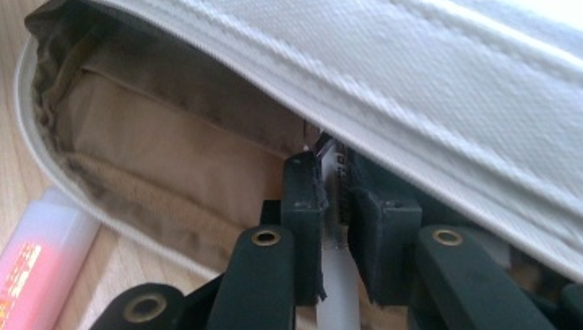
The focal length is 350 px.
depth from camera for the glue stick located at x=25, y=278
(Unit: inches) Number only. 4.5
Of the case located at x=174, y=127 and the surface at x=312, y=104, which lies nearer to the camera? surface at x=312, y=104
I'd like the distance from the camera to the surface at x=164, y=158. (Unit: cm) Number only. 13.5
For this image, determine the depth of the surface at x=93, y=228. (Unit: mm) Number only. 133
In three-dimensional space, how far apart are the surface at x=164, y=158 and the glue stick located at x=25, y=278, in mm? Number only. 57
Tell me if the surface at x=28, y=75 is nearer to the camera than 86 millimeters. No
